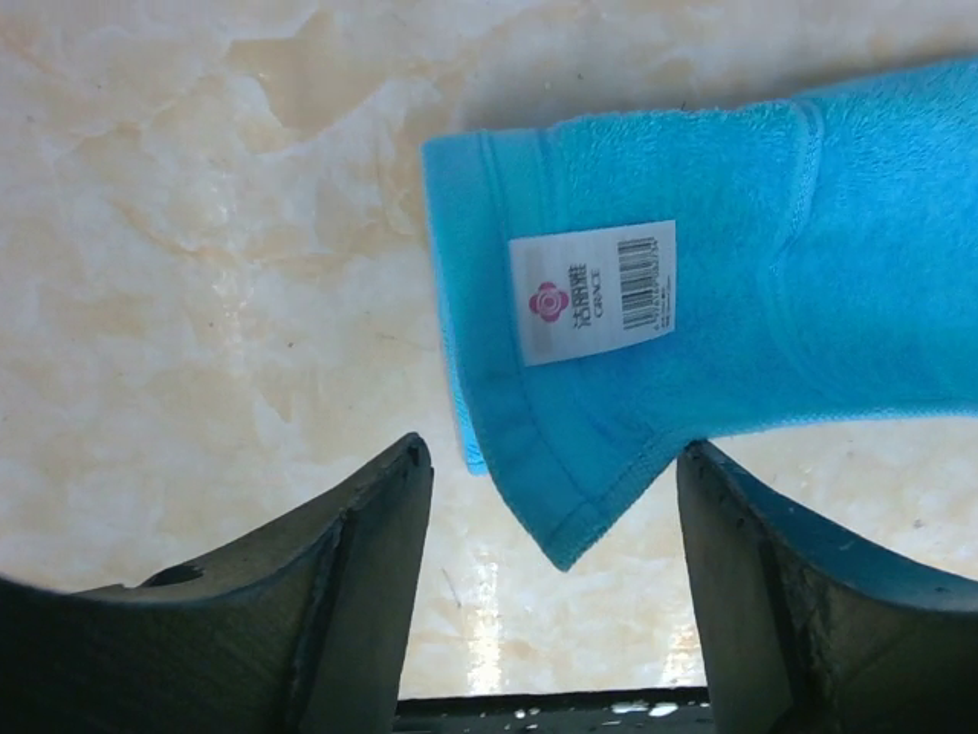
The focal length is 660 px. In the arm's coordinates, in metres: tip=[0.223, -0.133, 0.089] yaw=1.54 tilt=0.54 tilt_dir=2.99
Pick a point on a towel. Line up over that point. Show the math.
Towel: pixel (929, 214)
Going straight down, the gripper lands at: (540, 380)
Gap right in the picture ≈ 0.125 m
Gap up in the picture ≈ 0.045 m
Picture right, in the arm's axes = (cos(yaw), sin(yaw)) = (cos(1.54), sin(1.54)) = (0.031, 1.000)
Picture up, in the arm's axes = (-sin(yaw), cos(yaw)) = (-1.000, 0.031)
Move = gap right × picture right + gap up × picture up = 0.125 × (0.031, 1.000) + 0.045 × (-1.000, 0.031) = (-0.041, 0.126) m
New position = tip + move = (0.223, -0.133) + (-0.041, 0.126) = (0.182, -0.007) m
Distance to move = √((-0.041)² + 0.126²) = 0.133 m
Lined up before the move (within 0.02 m)? 0.133 ≥ 0.02, so no
